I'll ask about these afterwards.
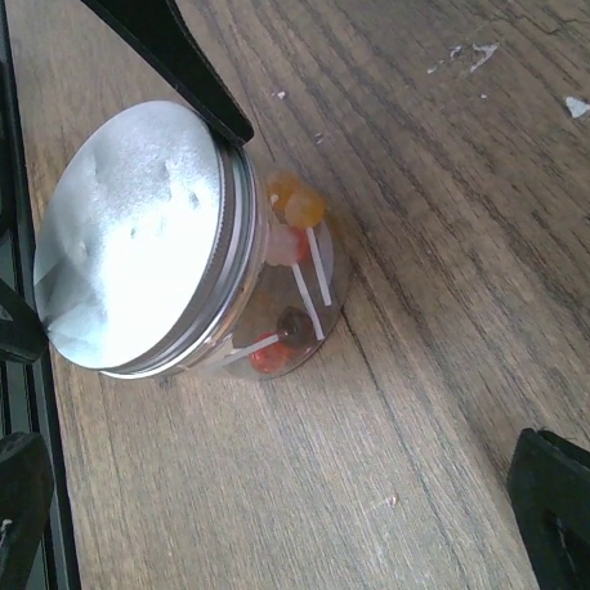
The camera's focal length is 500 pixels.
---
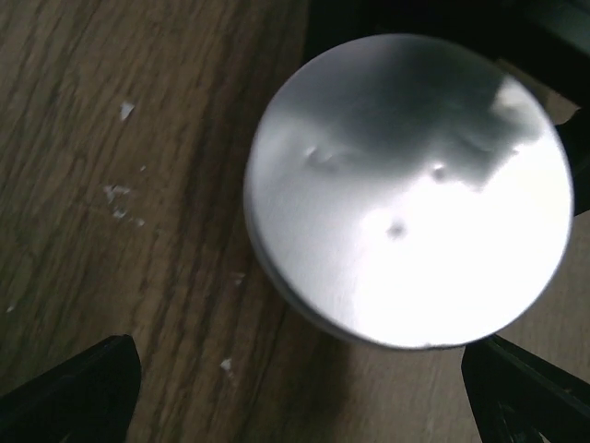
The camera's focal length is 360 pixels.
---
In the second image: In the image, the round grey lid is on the right.
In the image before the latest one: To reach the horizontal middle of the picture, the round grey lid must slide right.
